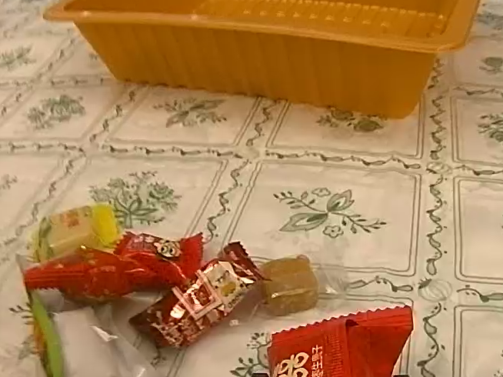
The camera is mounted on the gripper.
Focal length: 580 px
### How long is the small red snack near (184,314) at its longest point (cm)?
4.9 cm

### How wide must the gripper open to fit around the small red snack near (184,314) (cm)?
1.9 cm

### Could you estimate how far the orange tray near (218,1) is from the camera (cm)?
47.9 cm

